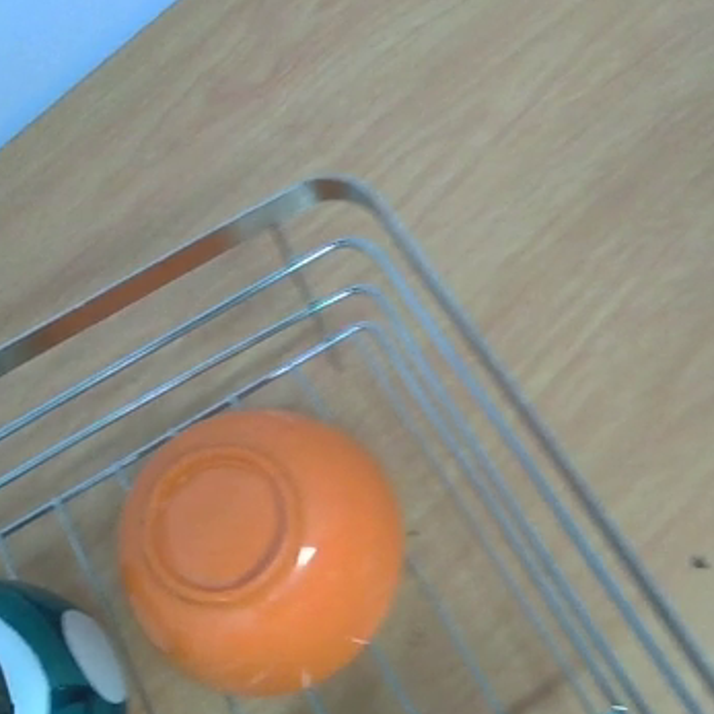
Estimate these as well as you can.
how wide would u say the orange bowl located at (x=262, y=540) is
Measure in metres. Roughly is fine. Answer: Roughly 0.11 m
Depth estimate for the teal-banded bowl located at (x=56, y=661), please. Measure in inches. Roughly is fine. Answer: Roughly 11 in
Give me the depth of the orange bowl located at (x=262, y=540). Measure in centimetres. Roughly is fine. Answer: Roughly 28 cm
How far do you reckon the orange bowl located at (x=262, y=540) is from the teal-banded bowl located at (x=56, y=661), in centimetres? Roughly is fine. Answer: Roughly 9 cm
